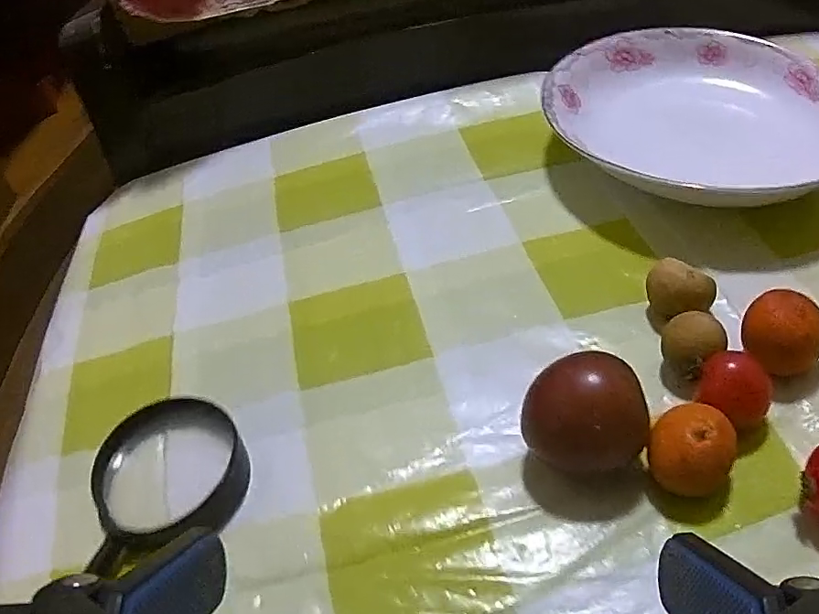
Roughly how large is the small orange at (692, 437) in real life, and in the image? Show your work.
Real span: about 3.0 cm
Opposite edges: (692, 403), (692, 496)
Span in pixels = 496 - 403 = 93 px
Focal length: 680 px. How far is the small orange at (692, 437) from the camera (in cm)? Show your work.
Distance from the camera = focal length * real span / span in pixels = 680 * 3.0 / 93 = 21.9 cm
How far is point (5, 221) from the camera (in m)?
0.74
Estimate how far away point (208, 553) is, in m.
0.13
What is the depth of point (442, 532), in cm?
22.2
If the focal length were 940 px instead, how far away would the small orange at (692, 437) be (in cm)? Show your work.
Distance from the camera = focal length * real span / span in pixels = 940 * 3.0 / 93 = 30.3 cm
